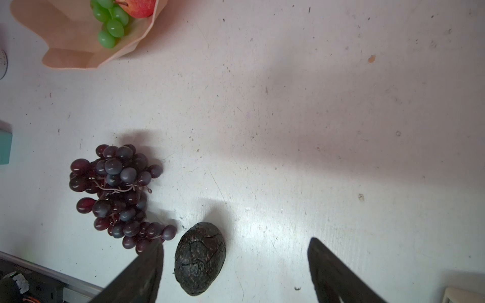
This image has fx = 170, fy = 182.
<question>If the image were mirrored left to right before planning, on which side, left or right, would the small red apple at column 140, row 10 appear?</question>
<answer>Right.</answer>
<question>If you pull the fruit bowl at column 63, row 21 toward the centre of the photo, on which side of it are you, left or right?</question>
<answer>Right.</answer>
